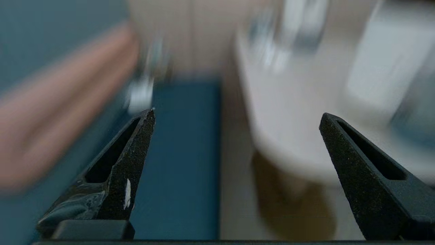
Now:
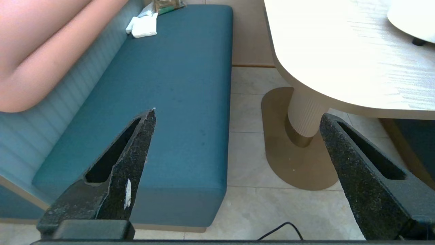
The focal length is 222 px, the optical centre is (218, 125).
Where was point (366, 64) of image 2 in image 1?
hidden
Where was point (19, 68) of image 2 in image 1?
[30, 144]
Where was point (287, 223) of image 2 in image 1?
out of view
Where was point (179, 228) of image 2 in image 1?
out of view
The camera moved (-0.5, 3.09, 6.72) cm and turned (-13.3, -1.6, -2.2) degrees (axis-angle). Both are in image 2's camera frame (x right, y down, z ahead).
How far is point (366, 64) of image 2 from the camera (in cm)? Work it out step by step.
In image 1: hidden, so can't triangulate
Estimated depth ≈ 40.5 cm
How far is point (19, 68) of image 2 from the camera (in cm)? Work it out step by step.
In image 1: (30, 144)
Lens distortion: small
With the camera's turn undone = (30, 144) rotated by (13.3, 1.6, 2.2) degrees = (39, 85)
Shift in x = 39 - 19 = 20 px
Pixels from centre = 39 - 218 = -179 px
Depth = (focal length · move right - pixels from centre · move ahead) / shift = (222 · (-0.5) - (-179) · 6.72) / 20 = (-111 - (-1202.88)) / 20 = 1091.88 / 20 = 54.6 cm
